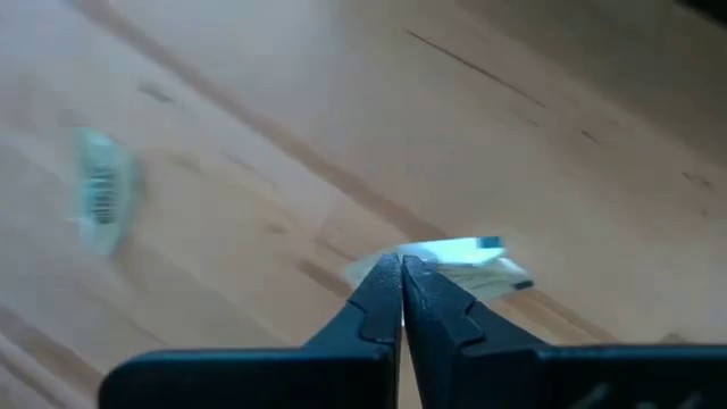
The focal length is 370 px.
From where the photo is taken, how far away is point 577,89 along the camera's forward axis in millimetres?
104

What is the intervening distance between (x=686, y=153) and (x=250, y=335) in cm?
18.6

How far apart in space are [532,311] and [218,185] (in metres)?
0.133

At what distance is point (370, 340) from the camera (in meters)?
0.060

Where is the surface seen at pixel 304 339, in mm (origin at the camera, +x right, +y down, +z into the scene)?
(-30, 62, 172)

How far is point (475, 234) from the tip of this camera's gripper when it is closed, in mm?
33

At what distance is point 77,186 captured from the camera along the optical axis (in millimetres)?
187

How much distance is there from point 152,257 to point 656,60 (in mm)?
217

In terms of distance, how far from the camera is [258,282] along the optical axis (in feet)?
0.555

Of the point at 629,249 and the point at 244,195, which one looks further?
the point at 244,195

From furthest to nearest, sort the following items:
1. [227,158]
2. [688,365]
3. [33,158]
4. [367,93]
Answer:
[33,158] > [227,158] > [367,93] > [688,365]

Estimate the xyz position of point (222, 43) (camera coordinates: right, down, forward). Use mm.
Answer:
(-54, -59, 135)

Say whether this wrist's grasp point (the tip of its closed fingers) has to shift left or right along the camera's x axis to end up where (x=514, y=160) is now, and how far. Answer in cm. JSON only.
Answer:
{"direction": "right", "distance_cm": 3.5}

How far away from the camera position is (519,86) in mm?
108

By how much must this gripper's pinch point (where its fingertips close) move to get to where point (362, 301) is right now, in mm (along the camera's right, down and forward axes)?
(-12, 1, -34)

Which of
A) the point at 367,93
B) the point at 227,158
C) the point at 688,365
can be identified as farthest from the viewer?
the point at 227,158

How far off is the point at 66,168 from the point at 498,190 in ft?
0.679

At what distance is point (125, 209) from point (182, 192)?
0.134 feet

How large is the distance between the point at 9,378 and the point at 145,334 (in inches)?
7.30

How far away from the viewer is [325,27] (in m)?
0.121

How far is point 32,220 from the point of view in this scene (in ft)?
0.689

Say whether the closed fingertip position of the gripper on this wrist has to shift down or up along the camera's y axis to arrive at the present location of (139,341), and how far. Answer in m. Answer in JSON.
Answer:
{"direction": "down", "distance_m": 0.062}

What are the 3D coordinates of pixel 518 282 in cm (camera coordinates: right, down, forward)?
(5.2, 2.7, 12.9)

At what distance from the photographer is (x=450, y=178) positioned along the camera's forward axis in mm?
124

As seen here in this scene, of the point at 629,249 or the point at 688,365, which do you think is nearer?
the point at 688,365

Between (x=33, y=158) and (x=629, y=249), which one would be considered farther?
(x=33, y=158)

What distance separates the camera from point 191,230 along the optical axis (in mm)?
172
